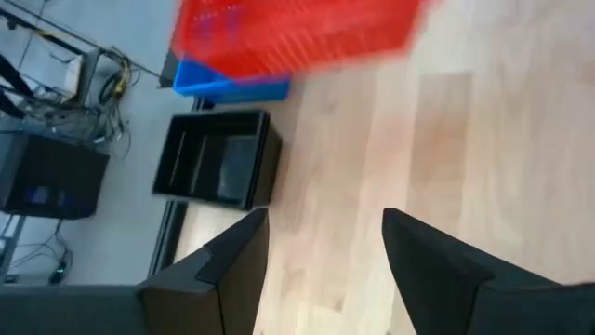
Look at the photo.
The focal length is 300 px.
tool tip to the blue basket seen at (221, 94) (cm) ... 32.1
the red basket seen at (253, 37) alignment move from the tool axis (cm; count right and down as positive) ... [-3.7, -6.8]
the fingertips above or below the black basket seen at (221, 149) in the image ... below
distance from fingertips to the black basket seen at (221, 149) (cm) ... 33.6
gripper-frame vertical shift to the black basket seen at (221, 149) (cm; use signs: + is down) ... 6.1
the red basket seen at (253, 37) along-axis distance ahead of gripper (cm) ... 9.1
